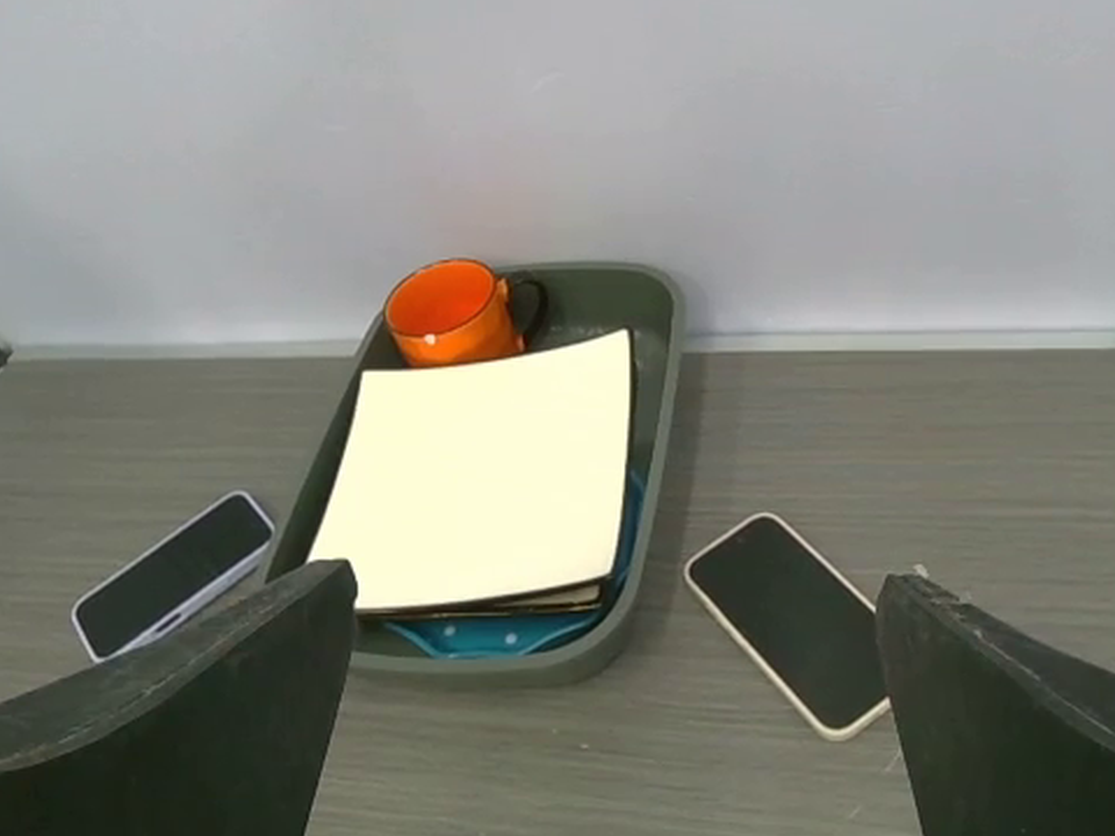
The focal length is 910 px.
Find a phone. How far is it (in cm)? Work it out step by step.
Position in the image: (807, 628)
Opposite edges: (724, 534), (882, 711)
Span in the image = sqrt((882 - 724)^2 + (711 - 534)^2) = 237 px
Physical span ≈ 15.0 cm
Depth = focal length * physical span / span in the image = 910 * 15.0 / 237 = 57.6 cm
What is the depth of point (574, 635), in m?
0.560
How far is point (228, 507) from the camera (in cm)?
70.0
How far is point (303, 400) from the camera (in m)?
0.779
